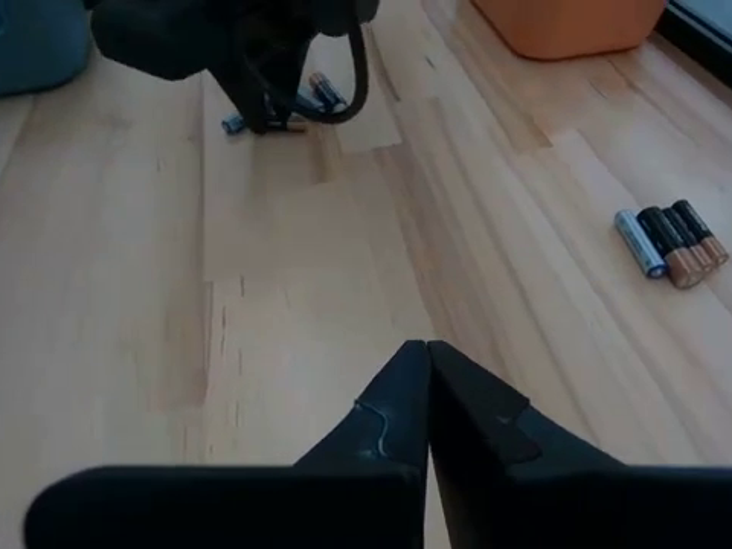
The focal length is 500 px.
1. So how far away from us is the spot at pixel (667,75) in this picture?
37.4 centimetres
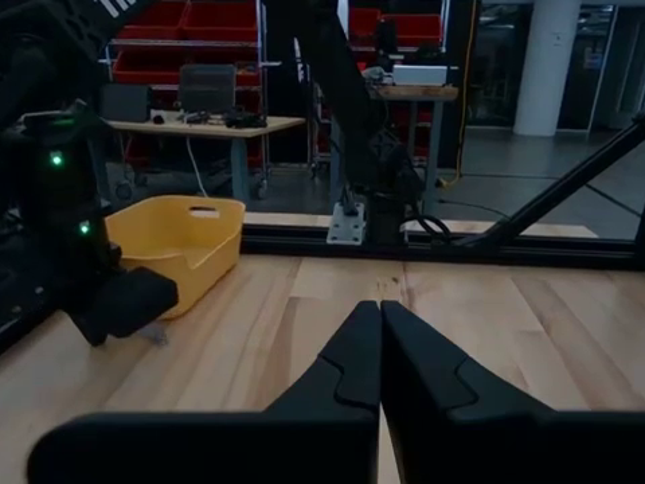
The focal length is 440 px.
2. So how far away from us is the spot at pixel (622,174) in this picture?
407.5 centimetres
